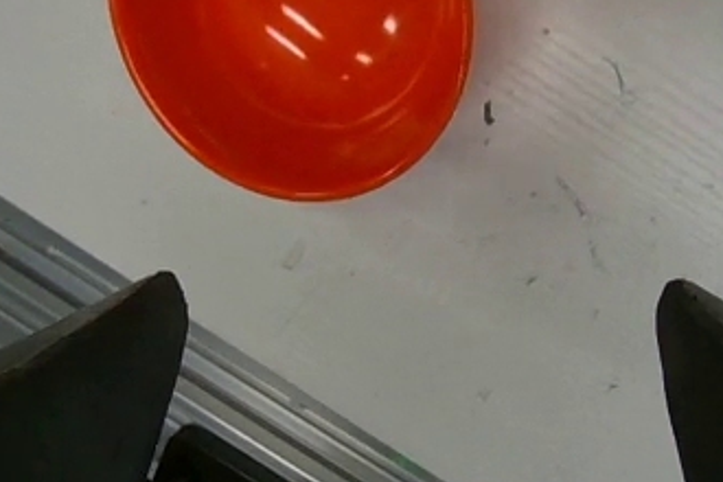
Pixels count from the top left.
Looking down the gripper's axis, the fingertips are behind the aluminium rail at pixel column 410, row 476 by 6.0 cm.
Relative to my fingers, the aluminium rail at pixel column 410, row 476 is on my left.
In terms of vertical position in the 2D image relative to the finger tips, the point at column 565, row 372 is further down.
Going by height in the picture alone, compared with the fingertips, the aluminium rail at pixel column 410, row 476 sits lower.
